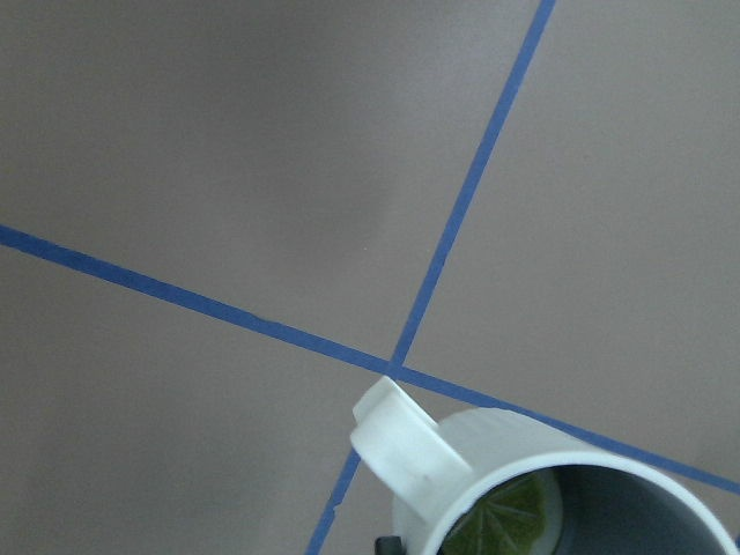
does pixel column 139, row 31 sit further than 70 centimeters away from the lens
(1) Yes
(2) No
(2)
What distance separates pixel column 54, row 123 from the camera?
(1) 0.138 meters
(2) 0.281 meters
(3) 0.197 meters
(2)
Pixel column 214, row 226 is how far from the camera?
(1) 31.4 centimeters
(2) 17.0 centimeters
(1)
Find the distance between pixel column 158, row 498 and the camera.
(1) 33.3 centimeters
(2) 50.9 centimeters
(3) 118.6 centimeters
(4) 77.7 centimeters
(1)
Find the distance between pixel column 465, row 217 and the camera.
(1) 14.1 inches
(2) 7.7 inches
(1)
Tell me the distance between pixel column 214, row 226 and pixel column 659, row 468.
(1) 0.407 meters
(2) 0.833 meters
(1)
